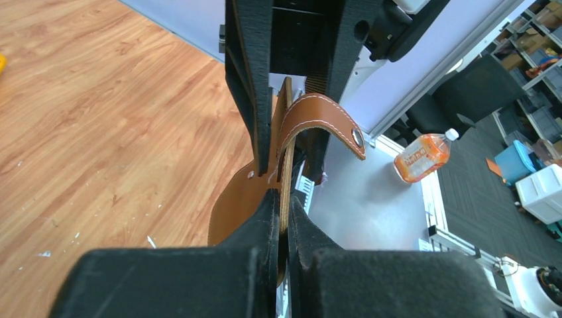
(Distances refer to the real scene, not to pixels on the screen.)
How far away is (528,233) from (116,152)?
12.380ft

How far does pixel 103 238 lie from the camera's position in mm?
438

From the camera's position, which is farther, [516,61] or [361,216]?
[516,61]

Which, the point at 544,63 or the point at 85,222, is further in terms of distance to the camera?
the point at 544,63

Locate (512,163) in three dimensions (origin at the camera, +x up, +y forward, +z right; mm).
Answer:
(-16, 3418, 2739)

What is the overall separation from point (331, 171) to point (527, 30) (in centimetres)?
623.9

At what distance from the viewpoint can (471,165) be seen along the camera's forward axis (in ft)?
10.66

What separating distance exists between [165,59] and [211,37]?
20.8cm

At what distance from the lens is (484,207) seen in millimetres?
2809

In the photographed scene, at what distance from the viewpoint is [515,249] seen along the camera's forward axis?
263.2 cm

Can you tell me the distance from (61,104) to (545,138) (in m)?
5.04

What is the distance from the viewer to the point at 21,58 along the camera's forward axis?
55.0cm

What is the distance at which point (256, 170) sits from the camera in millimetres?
167

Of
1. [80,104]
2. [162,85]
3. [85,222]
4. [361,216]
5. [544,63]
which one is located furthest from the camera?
[544,63]

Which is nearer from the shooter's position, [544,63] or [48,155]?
[48,155]

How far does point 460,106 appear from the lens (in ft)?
7.78

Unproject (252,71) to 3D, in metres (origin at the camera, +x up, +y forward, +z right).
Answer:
(0.044, 0.140, -0.016)

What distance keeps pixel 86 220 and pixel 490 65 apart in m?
2.91

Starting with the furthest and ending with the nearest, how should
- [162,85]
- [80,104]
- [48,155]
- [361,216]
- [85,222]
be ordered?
[361,216] → [162,85] → [80,104] → [48,155] → [85,222]

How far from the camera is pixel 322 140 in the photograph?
154mm

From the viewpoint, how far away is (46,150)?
475 mm

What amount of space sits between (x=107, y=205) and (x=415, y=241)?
0.72m

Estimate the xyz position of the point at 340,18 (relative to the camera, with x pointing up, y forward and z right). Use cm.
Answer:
(6.9, 13.6, 2.6)
